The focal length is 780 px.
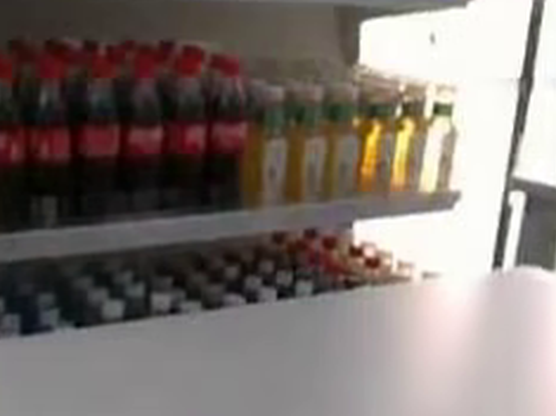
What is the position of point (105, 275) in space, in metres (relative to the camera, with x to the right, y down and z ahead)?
(-0.298, 0.116, 1.315)

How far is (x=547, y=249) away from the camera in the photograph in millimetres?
1352

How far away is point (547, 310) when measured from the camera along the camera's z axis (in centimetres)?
70.5

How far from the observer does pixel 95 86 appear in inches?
43.32

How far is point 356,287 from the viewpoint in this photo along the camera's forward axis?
1407 mm

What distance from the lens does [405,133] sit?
1.41 meters

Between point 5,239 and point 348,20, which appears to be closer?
point 5,239

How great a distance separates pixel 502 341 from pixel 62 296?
81.5 centimetres

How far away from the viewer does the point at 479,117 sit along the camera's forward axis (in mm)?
2468

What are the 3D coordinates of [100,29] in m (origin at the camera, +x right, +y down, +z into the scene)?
(-0.323, -0.319, 1.419)

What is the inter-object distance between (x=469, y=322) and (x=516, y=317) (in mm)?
45

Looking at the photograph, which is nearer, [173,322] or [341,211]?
[173,322]

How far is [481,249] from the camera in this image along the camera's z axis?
2300mm

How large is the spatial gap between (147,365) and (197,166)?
70.7 cm

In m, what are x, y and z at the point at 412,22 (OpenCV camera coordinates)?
(0.251, -0.352, 1.614)

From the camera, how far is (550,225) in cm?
133.0

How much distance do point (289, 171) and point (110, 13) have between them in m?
0.45

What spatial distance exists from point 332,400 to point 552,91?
227.8 cm

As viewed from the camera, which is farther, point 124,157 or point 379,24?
point 379,24

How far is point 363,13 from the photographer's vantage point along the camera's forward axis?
170.9 cm

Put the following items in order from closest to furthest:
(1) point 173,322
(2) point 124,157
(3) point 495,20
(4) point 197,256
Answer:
1. (1) point 173,322
2. (2) point 124,157
3. (4) point 197,256
4. (3) point 495,20

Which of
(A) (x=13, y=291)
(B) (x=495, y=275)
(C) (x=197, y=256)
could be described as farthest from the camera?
(C) (x=197, y=256)

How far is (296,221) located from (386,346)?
714 millimetres
